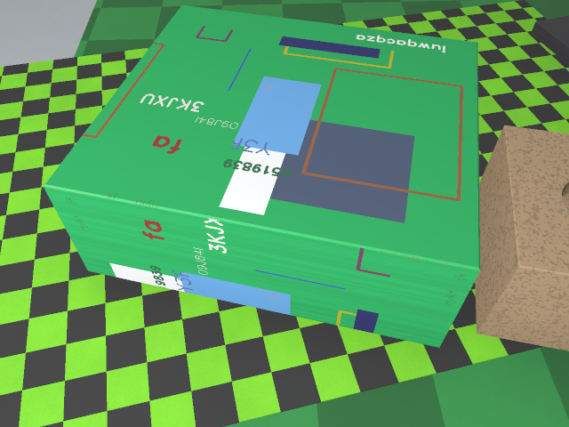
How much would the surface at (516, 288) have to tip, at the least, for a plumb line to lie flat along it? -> 0°
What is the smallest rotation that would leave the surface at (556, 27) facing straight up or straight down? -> 0°
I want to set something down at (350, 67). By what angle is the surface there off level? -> 0°
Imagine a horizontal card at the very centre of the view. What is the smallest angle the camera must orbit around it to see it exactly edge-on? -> 50°
